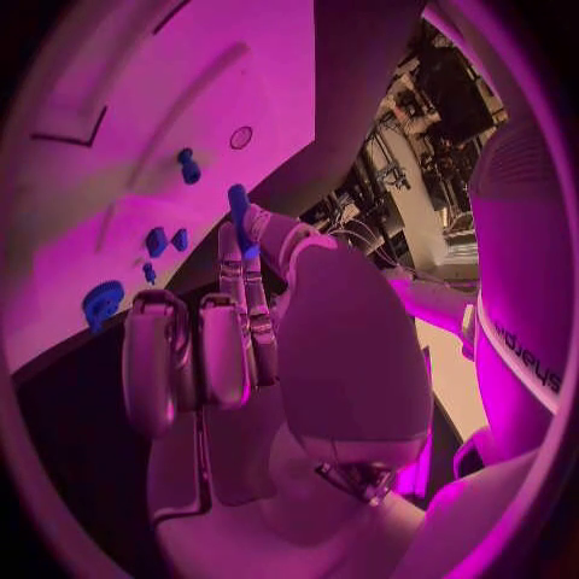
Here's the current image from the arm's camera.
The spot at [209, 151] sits 10.8 centimeters from the camera.
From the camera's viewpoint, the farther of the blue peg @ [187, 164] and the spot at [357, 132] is the spot at [357, 132].
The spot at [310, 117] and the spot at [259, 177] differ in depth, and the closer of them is the spot at [310, 117].
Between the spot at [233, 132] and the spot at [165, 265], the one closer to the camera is the spot at [233, 132].
